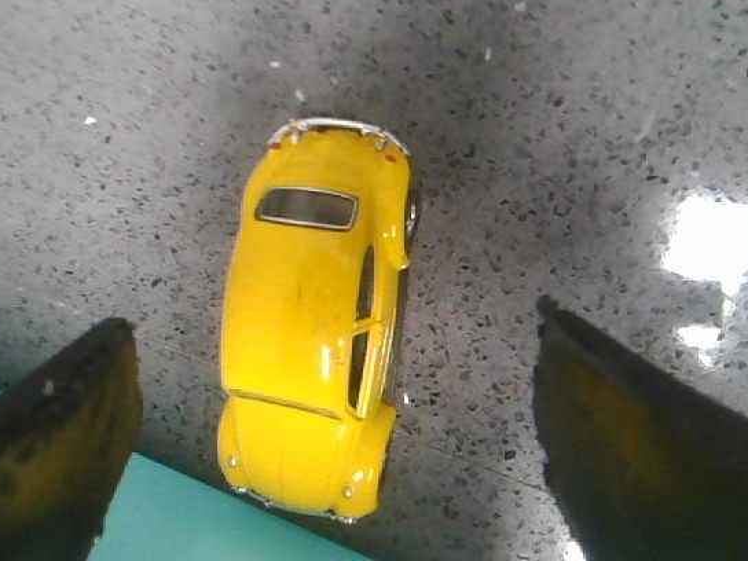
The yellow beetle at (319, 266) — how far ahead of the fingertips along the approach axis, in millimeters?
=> Approx. 40 mm.
